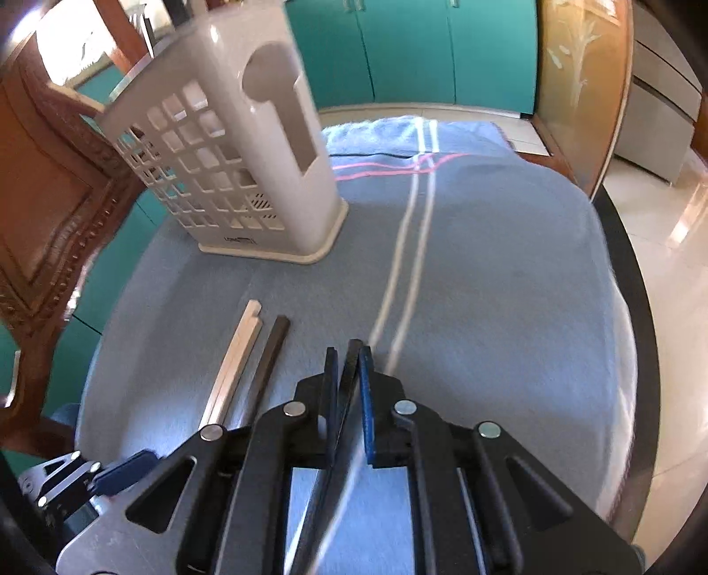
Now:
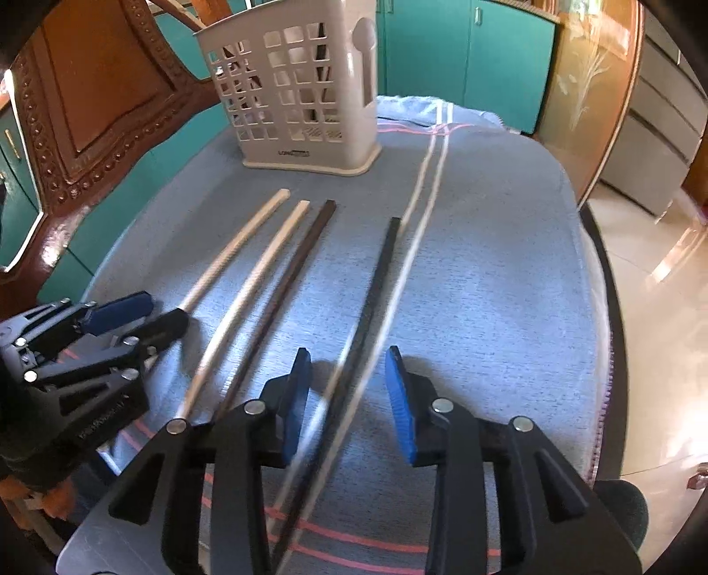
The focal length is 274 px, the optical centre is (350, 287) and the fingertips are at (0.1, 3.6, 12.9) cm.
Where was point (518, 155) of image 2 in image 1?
[528, 201]
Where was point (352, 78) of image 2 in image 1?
[269, 143]
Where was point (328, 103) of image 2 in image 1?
[248, 186]
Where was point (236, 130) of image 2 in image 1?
[175, 217]
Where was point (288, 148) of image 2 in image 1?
[232, 235]
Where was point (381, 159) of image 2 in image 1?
[347, 227]
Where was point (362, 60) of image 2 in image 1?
[278, 112]
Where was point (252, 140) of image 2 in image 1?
[194, 226]
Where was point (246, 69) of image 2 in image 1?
[152, 155]
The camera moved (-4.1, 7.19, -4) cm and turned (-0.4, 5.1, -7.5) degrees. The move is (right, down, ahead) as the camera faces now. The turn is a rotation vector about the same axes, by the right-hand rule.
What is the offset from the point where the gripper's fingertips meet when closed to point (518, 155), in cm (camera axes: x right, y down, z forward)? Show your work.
Match in image 1: (528, 201)
Lens distortion: too large to triangulate
Depth by eye ≈ 18.4 cm
Right of the camera ≈ 14.6 cm
Down from the camera ≈ -11.6 cm
Offset = (right, down, depth) - fingertips = (14.6, -11.6, 18.4) - (0.1, 3.6, 12.9) = (14.5, -15.2, 5.5) cm
Between the fingers? no
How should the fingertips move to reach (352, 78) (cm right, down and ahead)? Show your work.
Match in image 1: (269, 143)
Lens distortion: too large to triangulate
Depth by eye ≈ 14.7 cm
Right of the camera ≈ 0.2 cm
Down from the camera ≈ -14.4 cm
Offset = (right, down, depth) - fingertips = (0.2, -14.4, 14.7) - (0.1, 3.6, 12.9) = (0.1, -18.0, 1.8) cm
Between the fingers? no
